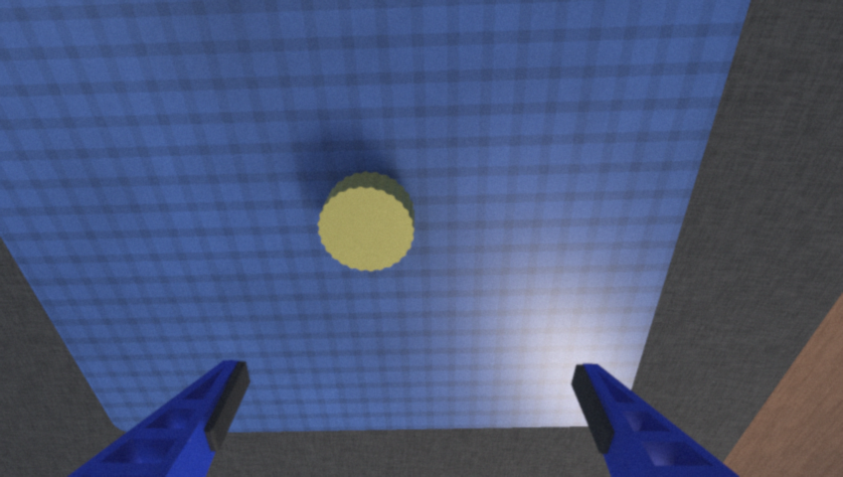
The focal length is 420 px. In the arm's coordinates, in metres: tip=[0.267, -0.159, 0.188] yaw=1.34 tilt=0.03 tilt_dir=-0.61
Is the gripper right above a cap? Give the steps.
Cap: at (367, 222)
Going straight down, the gripper lands at: (417, 184)
Error right in the image ≈ -0.027 m
Error up in the image ≈ -0.013 m
Image right, in the arm's axes = (cos(yaw), sin(yaw)) = (cos(1.34), sin(1.34)) = (0.229, 0.973)
Image up, in the arm's axes = (-sin(yaw), cos(yaw)) = (-0.973, 0.229)
Move = error right * image right + error up * image up = -0.027 * (0.229, 0.973) + (-0.013) * (-0.973, 0.229) = (0.006, -0.029) m
New position = tip + move = (0.267, -0.159) + (0.006, -0.029) = (0.273, -0.188) m
Length of the move = sqrt(0.006^2 + (-0.029)^2) = 0.030 m
Lined up (within 0.02 m)? 0.030 >= 0.02, so no
